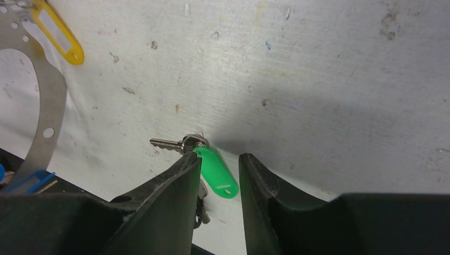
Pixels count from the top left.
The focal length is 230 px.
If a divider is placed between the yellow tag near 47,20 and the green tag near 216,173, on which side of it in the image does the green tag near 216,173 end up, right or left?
Right.

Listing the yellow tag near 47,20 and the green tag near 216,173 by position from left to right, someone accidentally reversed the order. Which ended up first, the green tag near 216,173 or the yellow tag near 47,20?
The green tag.

